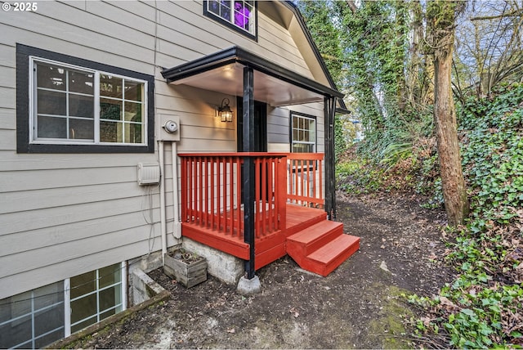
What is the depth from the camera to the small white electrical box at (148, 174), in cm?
322.5
